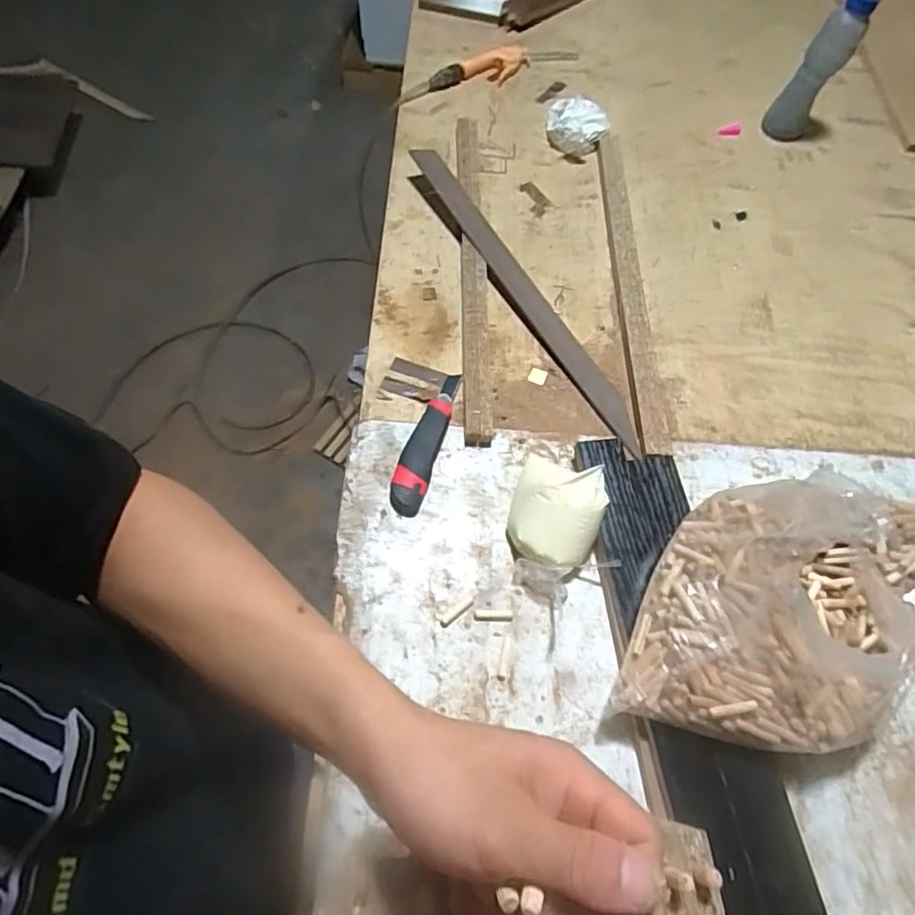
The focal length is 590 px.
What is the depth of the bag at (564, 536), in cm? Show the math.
Edges: (598, 466), (551, 598)
Physical size across the line of sight: about 14.8 cm
Apparent size = sqrt((598 - 551)^2 + (598 - 466)^2) = 140 px
Distance from the camera = focal length * physical size / apparent size = 590 * 14.8 / 140 = 62.4 cm
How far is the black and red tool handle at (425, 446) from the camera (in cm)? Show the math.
Edges: (449, 375), (401, 516)
Physical size across the line of sight: about 17.2 cm
Apparent size = sqrt((449 - 401)^2 + (516 - 375)^2) = 149 px
Distance from the camera = focal length * physical size / apparent size = 590 * 17.2 / 149 = 68.1 cm
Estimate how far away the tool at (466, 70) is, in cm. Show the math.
Edges: (391, 110), (567, 51)
Physical size across the line of sight: about 31.0 cm
Apparent size = sqrt((567 - 391)^2 + (110 - 51)^2) = 186 px
Distance from the camera = focal length * physical size / apparent size = 590 * 31.0 / 186 = 98.3 cm
